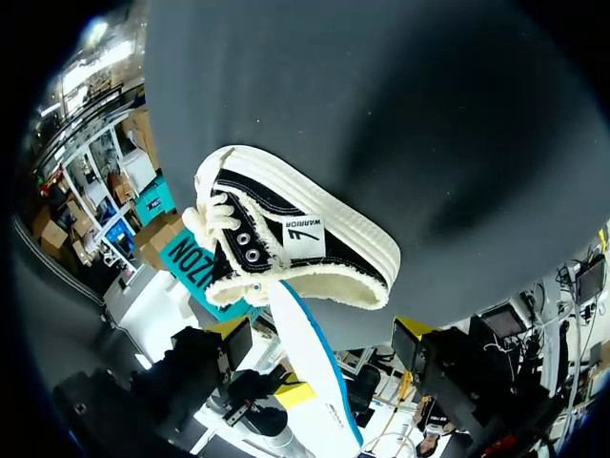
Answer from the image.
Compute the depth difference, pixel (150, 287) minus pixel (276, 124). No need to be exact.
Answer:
Around 226 cm deeper.
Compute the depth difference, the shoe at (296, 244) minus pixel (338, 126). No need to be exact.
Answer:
Around 3 cm deeper.
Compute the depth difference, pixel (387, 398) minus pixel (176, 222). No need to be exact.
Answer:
Around 86 cm deeper.
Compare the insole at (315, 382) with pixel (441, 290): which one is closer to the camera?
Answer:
The insole at (315, 382) is closer to the camera.
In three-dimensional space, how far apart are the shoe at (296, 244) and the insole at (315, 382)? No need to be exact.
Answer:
That's roughly 13 cm.
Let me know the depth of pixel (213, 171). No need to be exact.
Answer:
Maybe 17 cm.
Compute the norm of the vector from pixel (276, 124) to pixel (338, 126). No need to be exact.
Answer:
About 6 cm, straight-line.
